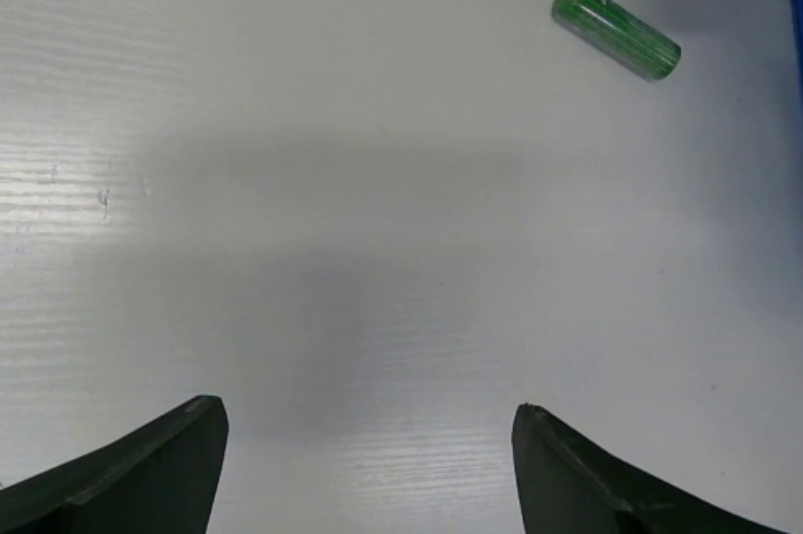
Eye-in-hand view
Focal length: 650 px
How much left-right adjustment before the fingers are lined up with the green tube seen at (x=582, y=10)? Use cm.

right by 9.3

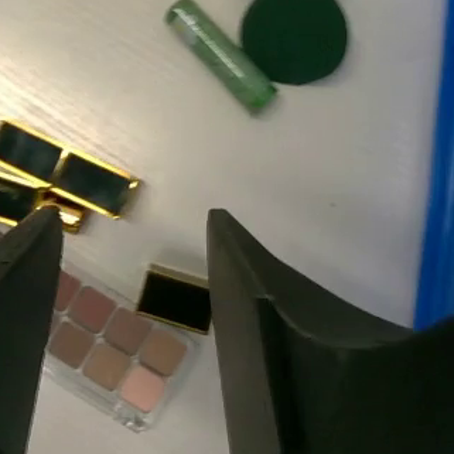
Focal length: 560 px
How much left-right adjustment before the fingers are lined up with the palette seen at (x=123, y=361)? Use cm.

left by 1.0

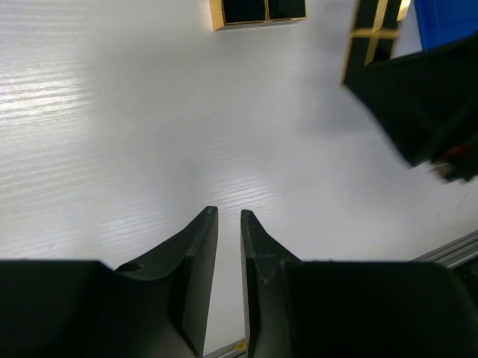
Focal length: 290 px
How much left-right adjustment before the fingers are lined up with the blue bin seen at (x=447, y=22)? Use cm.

right by 21.2

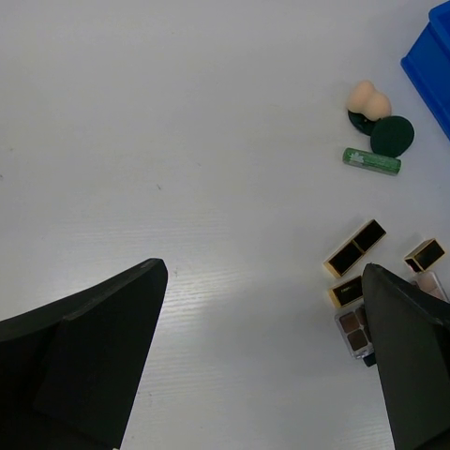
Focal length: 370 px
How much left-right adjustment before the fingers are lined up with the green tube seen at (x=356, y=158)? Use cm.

right by 9.8

